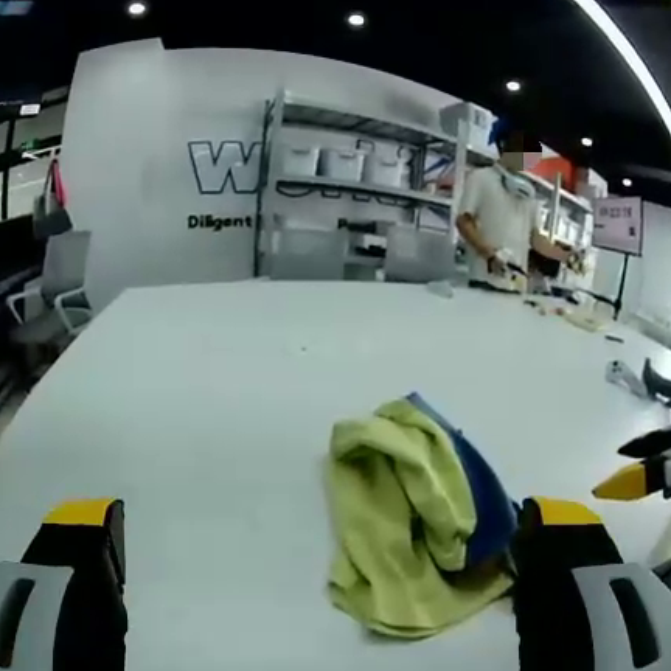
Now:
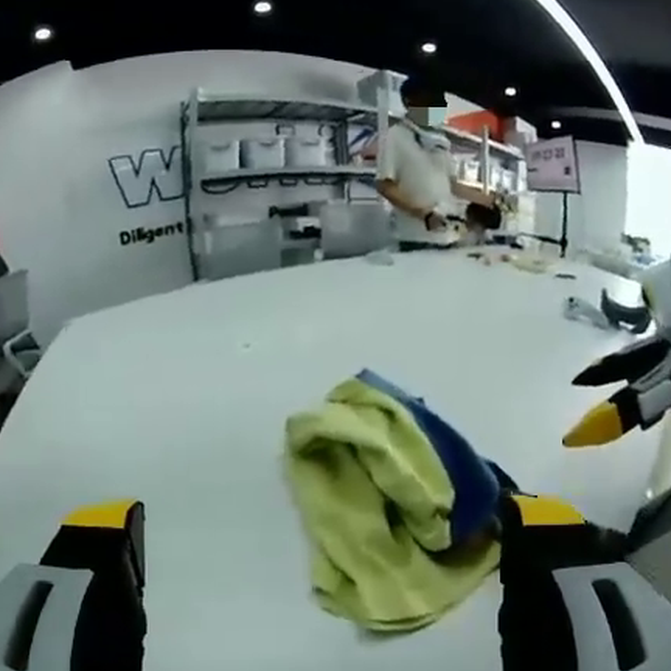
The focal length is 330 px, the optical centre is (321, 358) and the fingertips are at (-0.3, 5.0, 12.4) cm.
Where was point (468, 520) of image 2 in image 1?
[484, 547]
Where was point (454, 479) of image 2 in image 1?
[478, 508]
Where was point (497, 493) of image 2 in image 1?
[515, 527]
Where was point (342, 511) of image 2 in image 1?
[373, 518]
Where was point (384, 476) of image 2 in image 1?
[417, 491]
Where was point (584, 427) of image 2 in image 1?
[613, 483]
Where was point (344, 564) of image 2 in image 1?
[363, 566]
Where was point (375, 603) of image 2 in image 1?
[384, 606]
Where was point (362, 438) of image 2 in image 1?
[403, 453]
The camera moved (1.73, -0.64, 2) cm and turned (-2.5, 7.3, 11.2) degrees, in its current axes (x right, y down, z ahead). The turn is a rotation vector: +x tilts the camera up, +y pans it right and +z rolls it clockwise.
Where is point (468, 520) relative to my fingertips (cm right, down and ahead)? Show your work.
Same point in image 1: (484, 547)
Lens distortion: too large to triangulate
Estimated depth: about 20.6 cm
Right of the camera: about 10.9 cm
Down from the camera: about 12.1 cm
Offset = (right, down, depth) - fingertips = (10.9, 12.1, 20.6) - (-0.3, 5.0, 12.4) = (11.2, 7.1, 8.2) cm
Is that point where the fingertips would close? no
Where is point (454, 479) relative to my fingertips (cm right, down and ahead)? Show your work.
Same point in image 1: (478, 508)
Lens distortion: too large to triangulate
Estimated depth: about 23.3 cm
Right of the camera: about 10.5 cm
Down from the camera: about 9.5 cm
Offset = (right, down, depth) - fingertips = (10.5, 9.5, 23.3) - (-0.3, 5.0, 12.4) = (10.8, 4.5, 10.9) cm
Is that point where the fingertips would close? no
